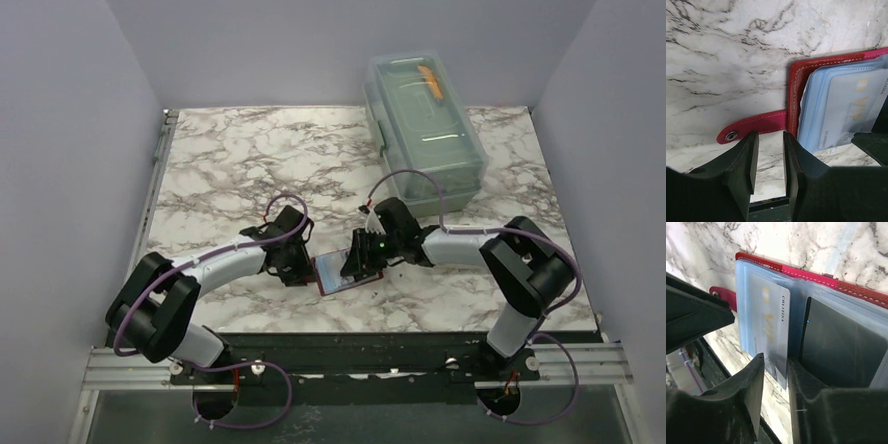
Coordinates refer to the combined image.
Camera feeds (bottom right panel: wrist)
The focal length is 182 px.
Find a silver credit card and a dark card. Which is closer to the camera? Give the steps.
Silver credit card: at (773, 324), depth ≈ 13.6 cm
Dark card: at (844, 347), depth ≈ 9.9 cm
Compare the depths: 9.9 < 13.6
Answer: dark card
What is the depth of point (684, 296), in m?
0.149
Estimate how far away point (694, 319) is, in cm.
16.0
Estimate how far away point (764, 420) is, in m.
0.249
